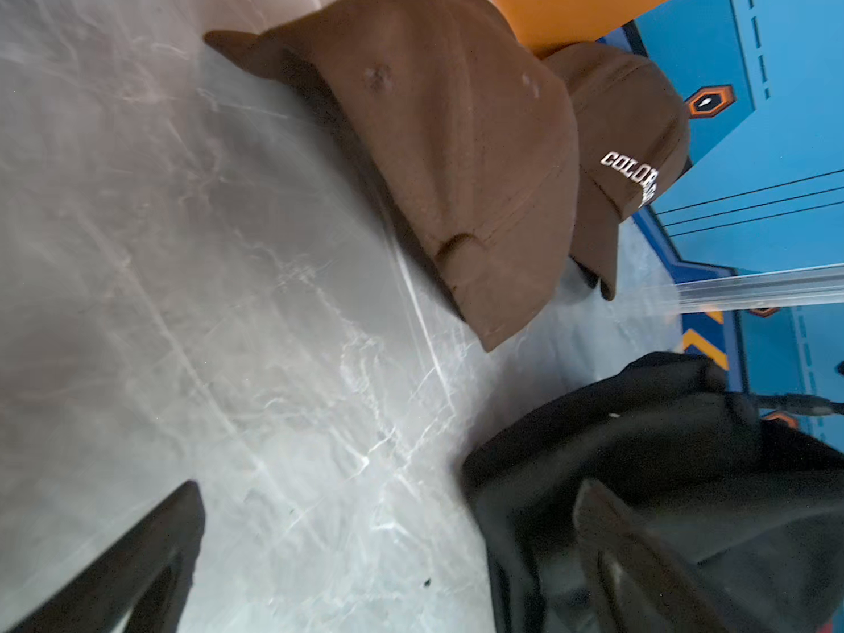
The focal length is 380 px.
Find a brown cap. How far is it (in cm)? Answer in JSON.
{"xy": [452, 103], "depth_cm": 11.1}
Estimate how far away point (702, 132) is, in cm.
44.4
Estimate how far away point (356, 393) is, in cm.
18.3
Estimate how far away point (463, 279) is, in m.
0.125
